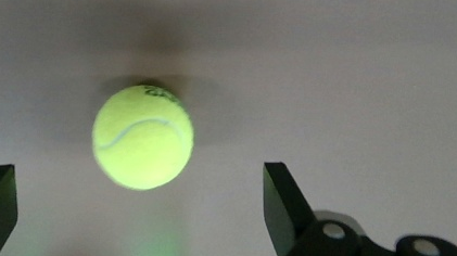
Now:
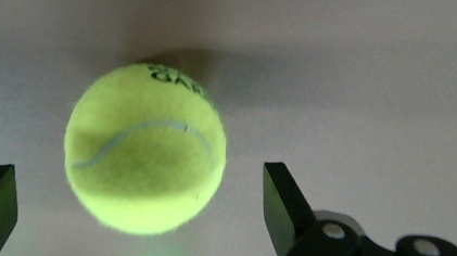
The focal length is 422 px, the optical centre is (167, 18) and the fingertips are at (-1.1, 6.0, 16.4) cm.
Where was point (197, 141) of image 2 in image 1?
[172, 131]
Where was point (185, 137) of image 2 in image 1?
[165, 129]
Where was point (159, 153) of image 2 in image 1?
[150, 138]
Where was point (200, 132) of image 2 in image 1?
[174, 126]
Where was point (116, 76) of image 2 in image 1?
[124, 93]
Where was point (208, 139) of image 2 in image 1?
[180, 130]
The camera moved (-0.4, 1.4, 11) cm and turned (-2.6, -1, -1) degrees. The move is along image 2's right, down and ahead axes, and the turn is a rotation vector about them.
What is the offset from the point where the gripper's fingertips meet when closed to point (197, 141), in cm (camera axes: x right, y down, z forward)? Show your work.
Same point in image 1: (172, 131)
Lens distortion: small
With the camera's turn undone = (172, 131) rotated by (2.6, 1, 1) degrees = (177, 111)
Disparity in y = 111 − 141 = -30 px
Pixels from centre = 111 − 18 = 93 px
Depth = (focal length × move down − pixels from centre × move ahead) / disparity = (422 × 1.4 − 93 × 11) / (-30) = (590.8 − 1023) / (-30) = -432.2 / (-30) = 14.4 cm
Right of the camera = (x − centre x) × depth / focal length = (197 − 167) × 14.4 / 422 = 1.0 cm
Down from the camera = (y − centre y) × depth / focal length = (141 − 18) × 14.4 / 422 = 4.2 cm
Offset = (right, down, depth) − fingertips = (1.0, 4.2, 14.4) − (-1.1, 6.0, 16.4) = (2.1, -1.8, -2.0) cm
Between the fingers? no
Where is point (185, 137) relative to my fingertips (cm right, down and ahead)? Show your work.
Same point in image 1: (165, 129)
Lens distortion: small
With the camera's turn undone = (165, 129) rotated by (2.6, 1, 1) degrees = (171, 109)
Disparity in y = 109 − 137 = -28 px
Pixels from centre = 109 − 18 = 91 px
Depth = (focal length × move down − pixels from centre × move ahead) / disparity = (422 × 1.4 − 91 × 11) / (-28) = (590.8 − 1001) / (-28) = -410.2 / (-28) = 14.7 cm
Right of the camera = (x − centre x) × depth / focal length = (185 − 167) × 14.7 / 422 = 0.6 cm
Down from the camera = (y − centre y) × depth / focal length = (137 − 18) × 14.7 / 422 = 4.1 cm
Offset = (right, down, depth) − fingertips = (0.6, 4.1, 14.7) − (-1.1, 6.0, 16.4) = (1.7, -1.9, -1.7) cm
Between the fingers? no
